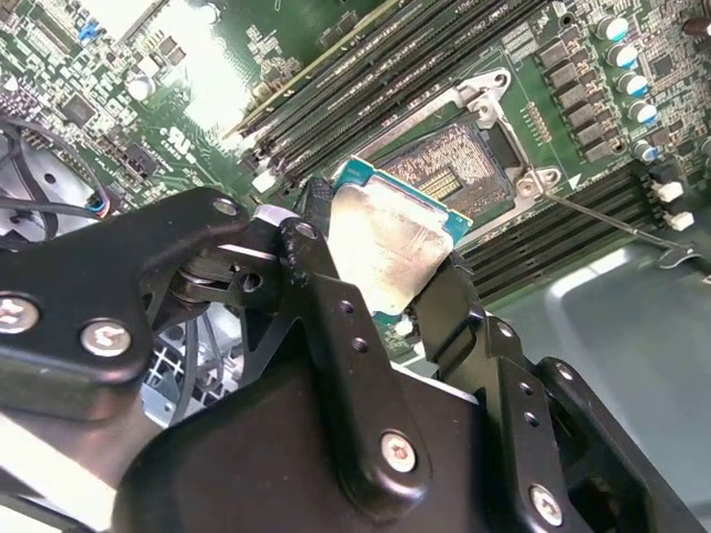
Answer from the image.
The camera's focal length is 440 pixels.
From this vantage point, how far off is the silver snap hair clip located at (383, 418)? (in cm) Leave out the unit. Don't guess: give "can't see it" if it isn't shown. can't see it
At which pixel can you see a thin locking lever, and how far away, in cm? Don't guess: give "can't see it" if it isn't shown. (608, 217), 22.4 centimetres
Along the viewing direction, how far away is the spot at (489, 81)? (in cm) Leave out the unit. 19.0
